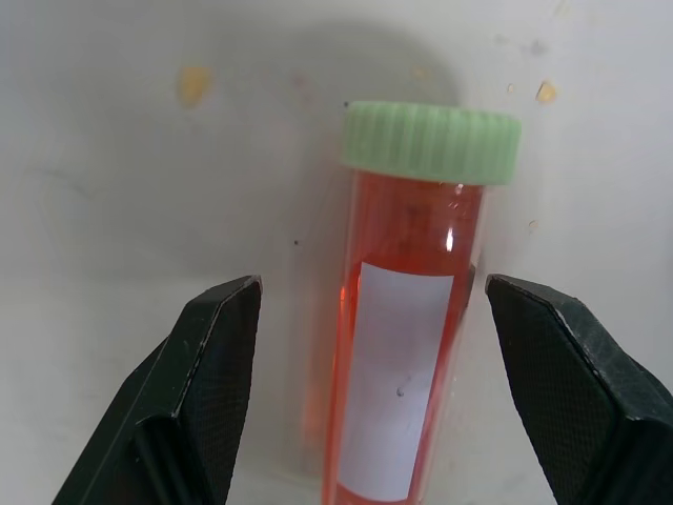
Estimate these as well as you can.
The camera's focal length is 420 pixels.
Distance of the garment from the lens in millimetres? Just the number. Not in frame
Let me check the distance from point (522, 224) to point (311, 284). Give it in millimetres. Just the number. 56
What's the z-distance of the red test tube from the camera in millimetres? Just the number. 93
